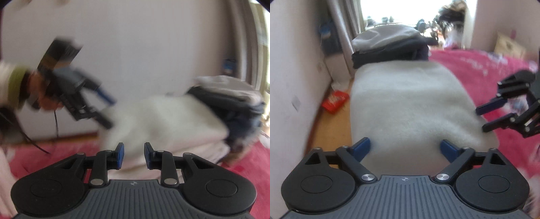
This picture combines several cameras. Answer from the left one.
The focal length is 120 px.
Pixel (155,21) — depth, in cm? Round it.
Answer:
About 81 centimetres from the camera.
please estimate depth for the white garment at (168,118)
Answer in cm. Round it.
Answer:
The depth is 22 centimetres.
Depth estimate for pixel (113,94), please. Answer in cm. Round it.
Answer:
Around 108 centimetres.
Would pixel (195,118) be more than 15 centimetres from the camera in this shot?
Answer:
Yes.
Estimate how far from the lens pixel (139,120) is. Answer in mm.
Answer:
221 millimetres, roughly.
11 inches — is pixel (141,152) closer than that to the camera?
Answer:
Yes.
